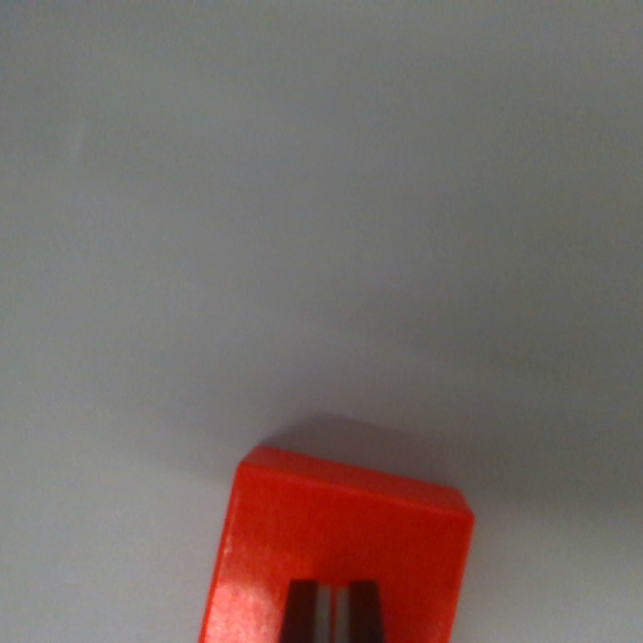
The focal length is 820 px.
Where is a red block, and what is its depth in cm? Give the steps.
Location: (335, 523)
Opposite edges: (222, 542), (458, 593)
Size in pixels = sqrt((458 - 222)**2 + (593 - 542)**2) = 241 px
Actual size ~ 4.4 cm
Depth = focal length * actual size / size in pixels = 820 * 4.4 / 241 = 15.0 cm
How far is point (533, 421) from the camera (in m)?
0.166
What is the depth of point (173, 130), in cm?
16.7
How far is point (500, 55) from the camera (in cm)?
16.4
